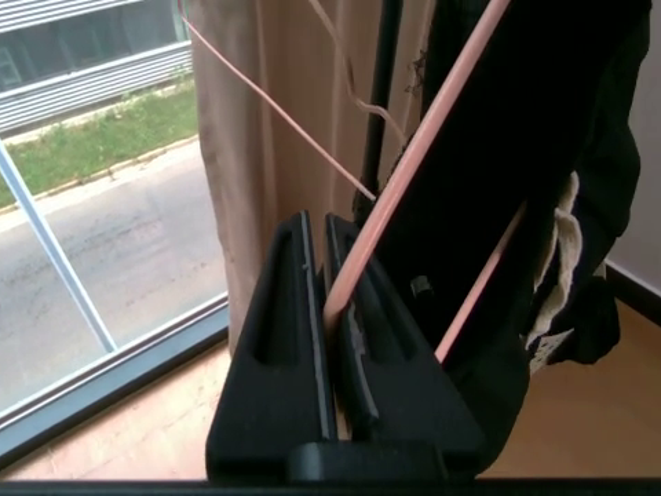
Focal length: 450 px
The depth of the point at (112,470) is 4 ft.
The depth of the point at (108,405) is 4 ft.
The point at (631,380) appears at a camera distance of 5 ft.
